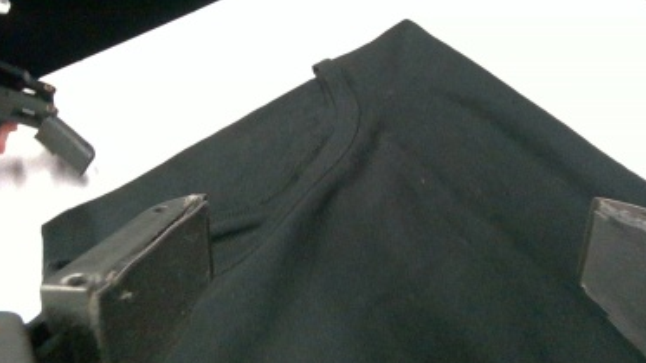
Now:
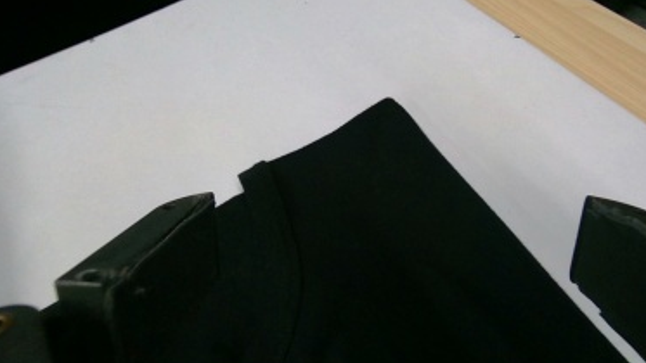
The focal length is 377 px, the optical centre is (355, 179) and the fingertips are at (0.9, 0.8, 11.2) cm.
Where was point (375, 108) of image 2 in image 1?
[397, 27]
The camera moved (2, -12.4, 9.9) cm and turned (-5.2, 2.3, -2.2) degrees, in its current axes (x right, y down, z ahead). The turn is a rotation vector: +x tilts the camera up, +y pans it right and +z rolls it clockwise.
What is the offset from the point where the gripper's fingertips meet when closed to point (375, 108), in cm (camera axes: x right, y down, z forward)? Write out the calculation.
In image 1: (397, 27)
Lens distortion: small
Corrected for the turn = (397, 27) rotated by (5.2, -2.3, 2.2) degrees = (390, -12)
Shift in y = -12 - 108 = -120 px
Pixels from centre = -12 - 179 = -191 px
Depth = (focal length × move down - pixels from centre × move ahead) / shift = (377 × (-12.4) - (-191) × 9.9) / (-120) = (-4674.8 - (-1890.9)) / (-120) = -2783.9 / (-120) = 23.2 cm
Right of the camera = (x - centre x) × depth / focal length = (375 - 355) × 23.2 / 377 = 1.2 cm
Down from the camera = (y - centre y) × depth / focal length = (108 - 179) × 23.2 / 377 = -4.4 cm
From the fingertips = (right, down, depth) - fingertips = (1.2, -4.4, 23.2) - (0.9, 0.8, 11.2) = (0.3, -5.2, 12.0) cm
Between the fingers? no
